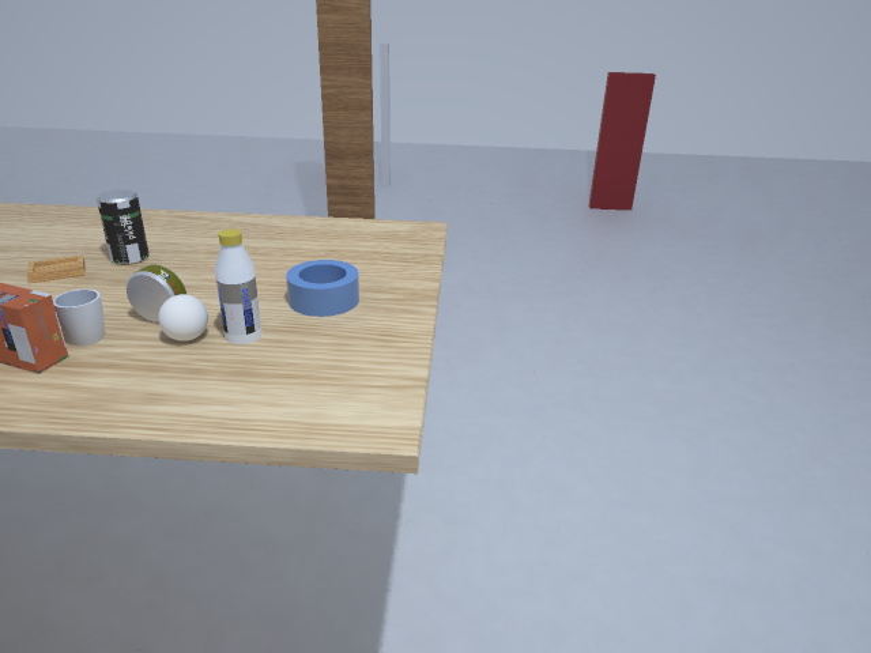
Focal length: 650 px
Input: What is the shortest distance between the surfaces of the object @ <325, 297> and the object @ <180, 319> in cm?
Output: 13.3 cm.
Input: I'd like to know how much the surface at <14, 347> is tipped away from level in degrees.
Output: 90 deg.
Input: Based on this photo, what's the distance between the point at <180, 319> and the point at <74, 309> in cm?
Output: 14.0 cm.
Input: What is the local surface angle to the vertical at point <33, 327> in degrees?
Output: 0 deg.
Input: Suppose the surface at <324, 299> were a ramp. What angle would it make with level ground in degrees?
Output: 90 deg.
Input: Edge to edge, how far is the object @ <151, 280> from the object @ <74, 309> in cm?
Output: 4.2 cm.
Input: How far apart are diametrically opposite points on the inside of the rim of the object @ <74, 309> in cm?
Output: 5.3 cm.
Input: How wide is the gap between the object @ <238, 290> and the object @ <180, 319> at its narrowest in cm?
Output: 2.0 cm.
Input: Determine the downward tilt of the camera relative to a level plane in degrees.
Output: 29 deg.
